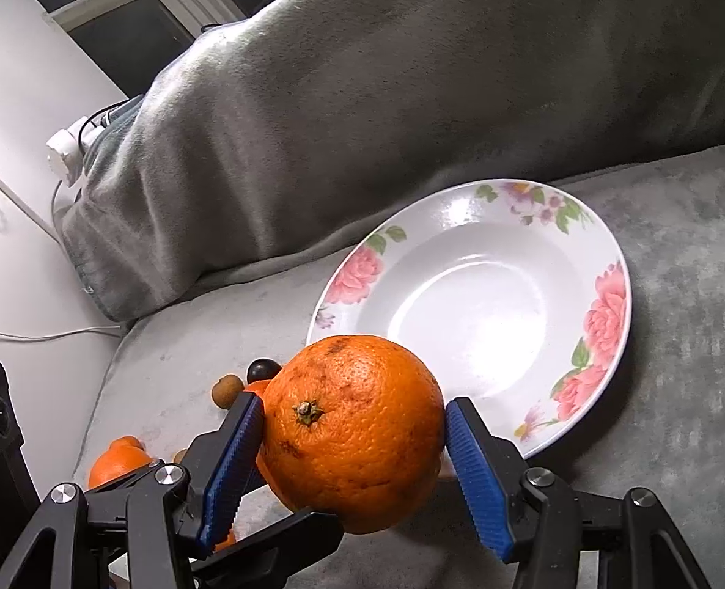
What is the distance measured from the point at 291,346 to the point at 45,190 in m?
0.499

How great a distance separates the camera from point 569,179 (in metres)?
0.228

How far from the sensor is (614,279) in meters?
0.142

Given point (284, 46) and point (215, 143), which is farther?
point (215, 143)

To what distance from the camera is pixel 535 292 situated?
0.185 meters

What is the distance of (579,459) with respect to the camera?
5.08 inches

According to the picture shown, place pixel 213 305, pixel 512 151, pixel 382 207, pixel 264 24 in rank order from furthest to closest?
1. pixel 213 305
2. pixel 382 207
3. pixel 512 151
4. pixel 264 24

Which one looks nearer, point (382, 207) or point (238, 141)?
point (238, 141)

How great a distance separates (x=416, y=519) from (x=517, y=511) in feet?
0.340

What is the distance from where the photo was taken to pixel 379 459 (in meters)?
0.099

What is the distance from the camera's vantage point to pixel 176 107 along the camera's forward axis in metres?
0.241

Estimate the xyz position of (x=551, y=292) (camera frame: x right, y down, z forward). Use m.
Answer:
(0.097, -0.001, 0.176)

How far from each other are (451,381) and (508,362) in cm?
3.1

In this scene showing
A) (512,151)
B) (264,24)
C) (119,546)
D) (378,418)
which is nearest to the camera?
(119,546)

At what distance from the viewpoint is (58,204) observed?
16.92 inches

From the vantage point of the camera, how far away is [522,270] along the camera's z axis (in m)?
0.196

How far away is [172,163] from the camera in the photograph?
0.277 m

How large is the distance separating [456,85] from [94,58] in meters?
0.719

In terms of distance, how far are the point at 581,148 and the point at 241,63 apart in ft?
0.754

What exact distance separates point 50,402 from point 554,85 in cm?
65.8

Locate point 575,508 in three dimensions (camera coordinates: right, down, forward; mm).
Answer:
(46, 45, 61)

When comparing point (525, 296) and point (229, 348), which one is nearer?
point (525, 296)

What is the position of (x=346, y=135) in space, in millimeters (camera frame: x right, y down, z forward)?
(-10, -108, 240)
